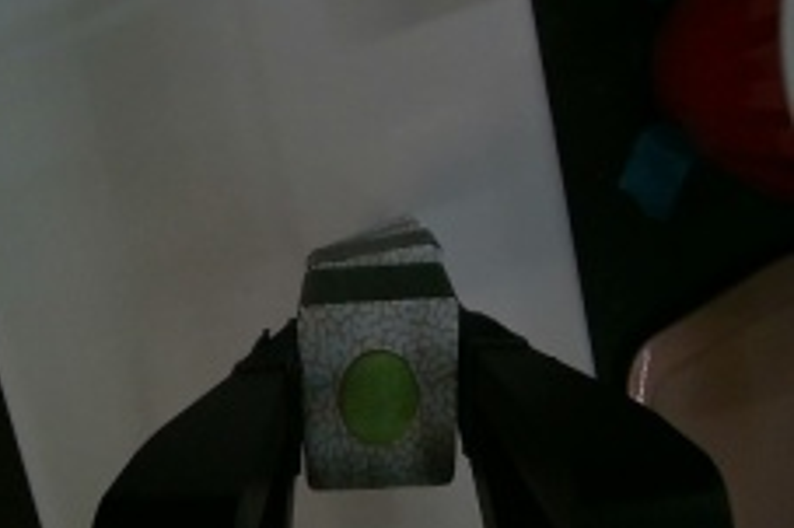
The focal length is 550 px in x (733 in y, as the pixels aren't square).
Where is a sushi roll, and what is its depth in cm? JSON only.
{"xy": [386, 407], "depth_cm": 11.8}
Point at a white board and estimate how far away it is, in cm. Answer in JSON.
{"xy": [180, 141], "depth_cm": 25.8}
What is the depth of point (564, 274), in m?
0.25
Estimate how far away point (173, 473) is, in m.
0.08
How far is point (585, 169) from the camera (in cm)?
24.5
